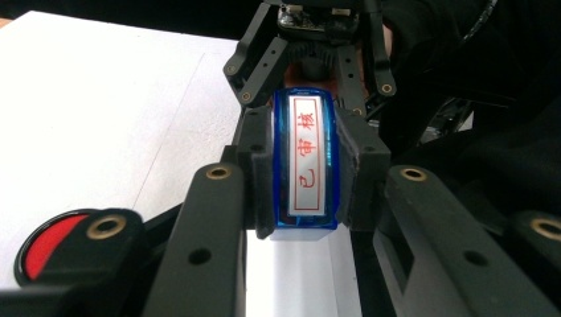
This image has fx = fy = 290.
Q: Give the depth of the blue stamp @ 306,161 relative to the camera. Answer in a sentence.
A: The depth is 4.0 inches.
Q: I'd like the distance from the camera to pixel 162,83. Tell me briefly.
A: Depth: 15.3 inches.
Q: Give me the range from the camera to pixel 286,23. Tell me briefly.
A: Roughly 6.8 inches.
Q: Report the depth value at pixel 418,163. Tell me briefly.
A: Roughly 14.4 inches.
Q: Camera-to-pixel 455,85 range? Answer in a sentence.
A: It's 14.3 inches away.
